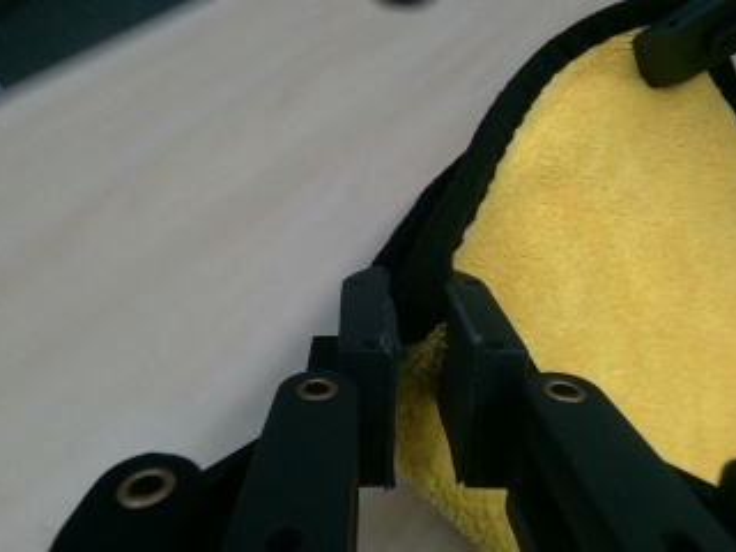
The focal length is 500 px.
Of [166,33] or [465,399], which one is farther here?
[166,33]

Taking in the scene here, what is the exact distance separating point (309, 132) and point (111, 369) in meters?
0.141

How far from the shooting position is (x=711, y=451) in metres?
0.157

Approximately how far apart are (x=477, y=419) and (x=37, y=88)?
0.300 m

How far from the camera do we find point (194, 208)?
22.2 cm

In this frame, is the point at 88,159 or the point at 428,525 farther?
the point at 88,159

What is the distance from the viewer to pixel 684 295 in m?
0.176

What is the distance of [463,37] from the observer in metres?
0.292

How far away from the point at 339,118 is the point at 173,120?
84 millimetres

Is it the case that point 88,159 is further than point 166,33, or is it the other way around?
point 166,33

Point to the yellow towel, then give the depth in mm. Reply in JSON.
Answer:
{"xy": [640, 242], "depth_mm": 172}

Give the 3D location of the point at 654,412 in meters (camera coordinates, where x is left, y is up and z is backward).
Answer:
(-0.092, -0.044, -0.159)

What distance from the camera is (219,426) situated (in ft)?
0.552

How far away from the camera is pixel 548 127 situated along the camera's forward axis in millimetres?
157

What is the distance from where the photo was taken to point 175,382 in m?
0.177

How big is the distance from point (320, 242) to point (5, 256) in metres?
0.132

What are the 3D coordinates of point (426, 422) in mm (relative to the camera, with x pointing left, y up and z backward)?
(-11, -28, -97)

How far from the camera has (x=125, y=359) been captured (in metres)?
0.182
